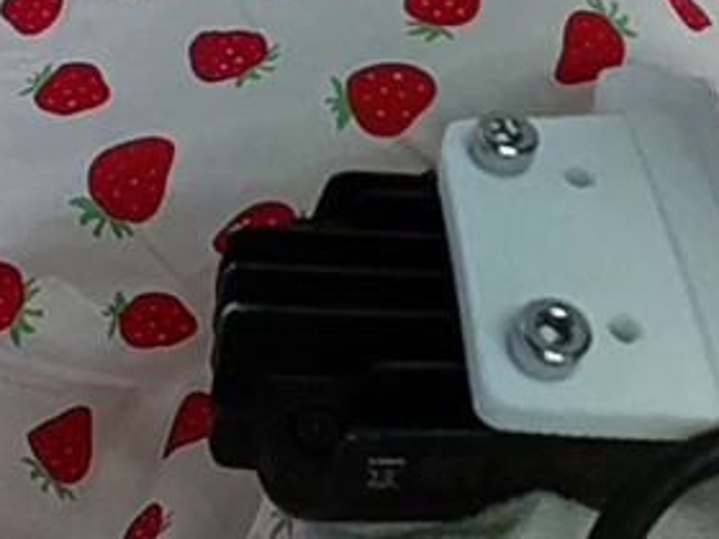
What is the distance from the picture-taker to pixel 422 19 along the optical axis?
17.9cm

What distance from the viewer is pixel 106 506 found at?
18.1cm

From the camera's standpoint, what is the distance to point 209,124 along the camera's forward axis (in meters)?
0.175

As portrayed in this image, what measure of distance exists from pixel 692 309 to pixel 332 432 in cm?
3.7

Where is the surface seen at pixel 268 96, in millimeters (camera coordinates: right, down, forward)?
(-19, -35, 176)

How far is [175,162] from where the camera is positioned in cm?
17.3

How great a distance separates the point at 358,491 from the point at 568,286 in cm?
2.8

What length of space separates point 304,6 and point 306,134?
31 mm

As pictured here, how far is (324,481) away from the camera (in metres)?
0.076

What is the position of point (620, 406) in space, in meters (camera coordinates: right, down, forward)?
(0.023, 0.012, 0.074)

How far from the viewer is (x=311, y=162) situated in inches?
6.77

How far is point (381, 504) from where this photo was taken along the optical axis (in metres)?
0.078

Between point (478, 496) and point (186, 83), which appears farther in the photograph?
point (186, 83)

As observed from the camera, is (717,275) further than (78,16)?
No

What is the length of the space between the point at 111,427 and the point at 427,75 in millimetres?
99

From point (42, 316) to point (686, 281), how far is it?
13.2 cm

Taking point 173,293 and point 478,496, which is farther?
point 173,293

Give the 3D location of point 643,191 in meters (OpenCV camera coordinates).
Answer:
(0.031, -0.008, 0.093)

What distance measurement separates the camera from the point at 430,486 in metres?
0.077

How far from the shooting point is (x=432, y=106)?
0.174 m

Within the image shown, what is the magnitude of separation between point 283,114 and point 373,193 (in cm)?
8.6
